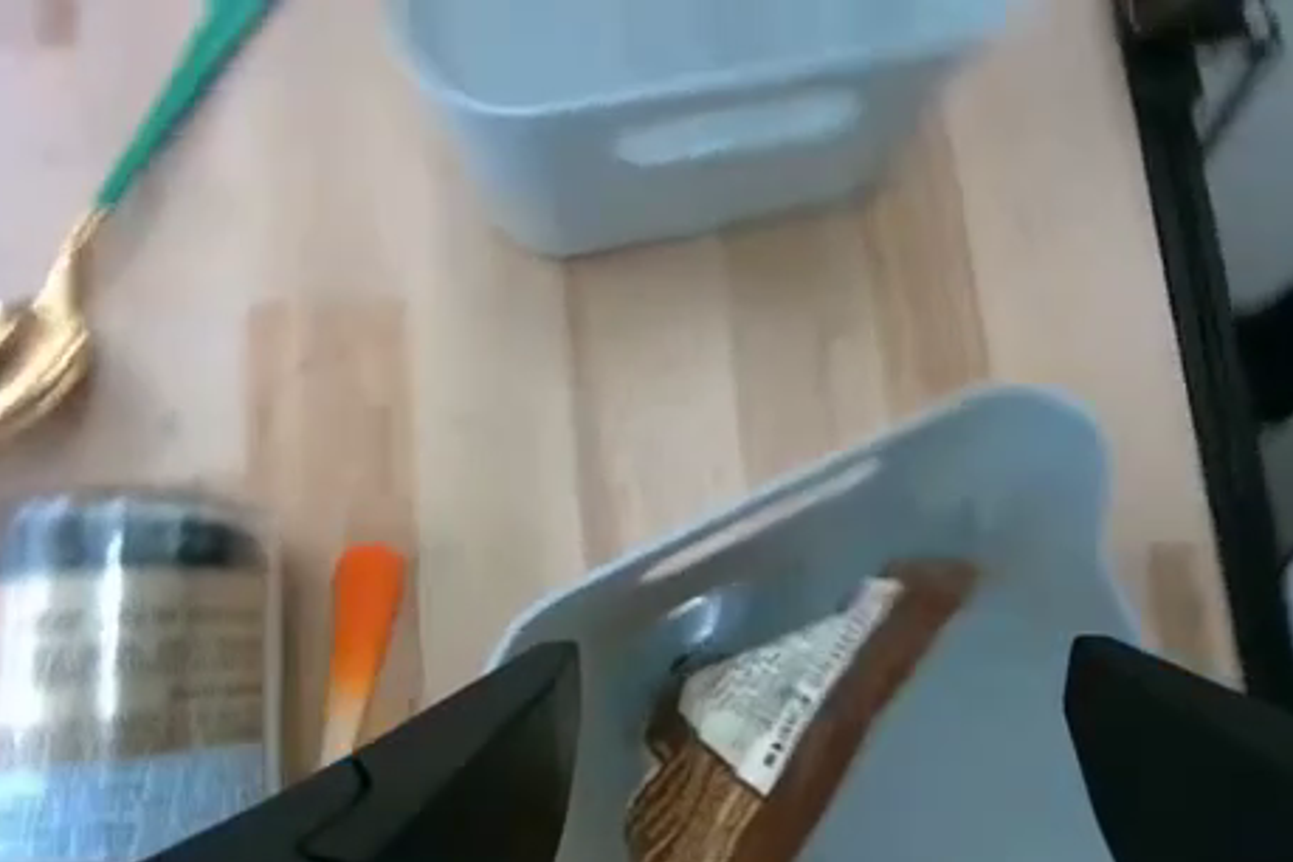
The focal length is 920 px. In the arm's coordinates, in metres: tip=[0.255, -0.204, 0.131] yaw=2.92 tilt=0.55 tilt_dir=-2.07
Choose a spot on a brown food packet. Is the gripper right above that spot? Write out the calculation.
Brown food packet: pixel (778, 747)
Going straight down, the gripper lands at: (739, 677)
Gap right in the image: about 0.001 m
Gap up in the image: about -0.011 m
Image right, in the arm's axes = (cos(yaw), sin(yaw)) = (cos(2.92), sin(2.92)) = (-0.976, 0.220)
Image up, in the arm's axes = (-sin(yaw), cos(yaw)) = (-0.220, -0.976)
Move = gap right * image right + gap up * image up = 0.001 * (-0.976, 0.220) + (-0.011) * (-0.220, -0.976) = (0.001, 0.011) m
New position = tip + move = (0.255, -0.204) + (0.001, 0.011) = (0.256, -0.193) m
Length of the move = sqrt(0.001^2 + 0.011^2) = 0.011 m
Lined up (within 0.02 m)? 0.011 < 0.02, so yes
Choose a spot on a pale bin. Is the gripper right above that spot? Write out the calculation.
Pale bin: pixel (1046, 480)
Going straight down, the gripper lands at: (739, 677)
Gap right in the image: about 0.071 m
Gap up in the image: about 0.044 m
Image right, in the arm's axes = (cos(yaw), sin(yaw)) = (cos(2.92), sin(2.92)) = (-0.976, 0.220)
Image up, in the arm's axes = (-sin(yaw), cos(yaw)) = (-0.220, -0.976)
Move = gap right * image right + gap up * image up = 0.071 * (-0.976, 0.220) + 0.044 * (-0.220, -0.976) = (-0.079, -0.027) m
New position = tip + move = (0.255, -0.204) + (-0.079, -0.027) = (0.176, -0.231) m
Length of the move = sqrt((-0.079)^2 + (-0.027)^2) = 0.083 m
Lined up (within 0.02 m)? 0.083 >= 0.02, so no
